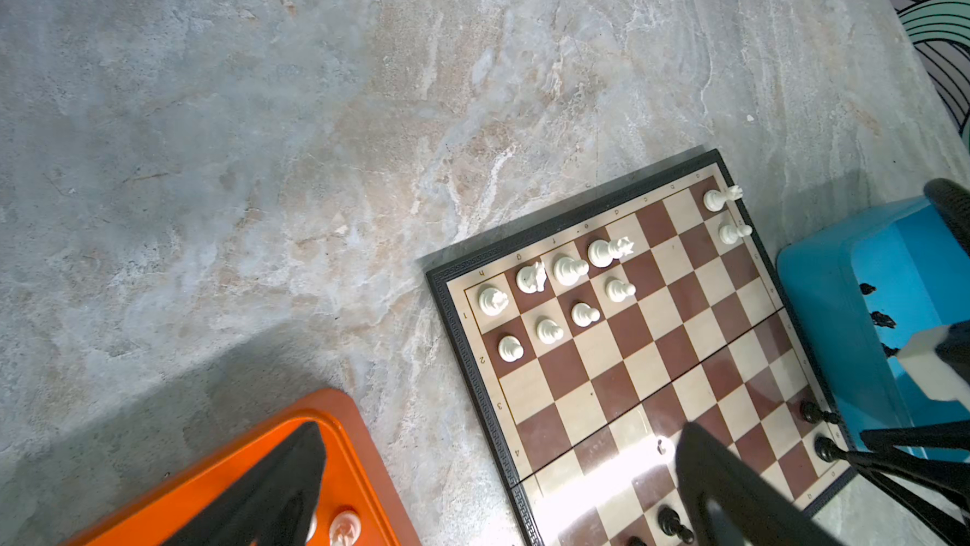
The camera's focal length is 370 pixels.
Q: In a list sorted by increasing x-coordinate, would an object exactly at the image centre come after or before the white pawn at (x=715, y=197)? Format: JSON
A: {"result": "before"}
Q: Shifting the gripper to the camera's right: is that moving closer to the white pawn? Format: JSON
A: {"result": "yes"}
